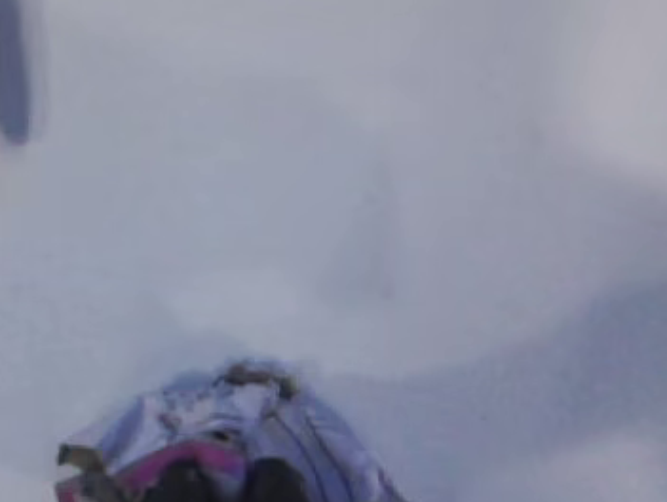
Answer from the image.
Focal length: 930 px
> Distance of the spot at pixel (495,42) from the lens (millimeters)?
118mm.
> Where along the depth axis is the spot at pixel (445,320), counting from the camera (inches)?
Maybe 4.9in.
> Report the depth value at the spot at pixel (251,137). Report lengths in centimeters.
Roughly 12.0cm.
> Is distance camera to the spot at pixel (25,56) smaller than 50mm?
Nope
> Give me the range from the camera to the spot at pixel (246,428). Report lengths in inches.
About 4.6in.
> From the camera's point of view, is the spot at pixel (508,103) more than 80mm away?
Yep
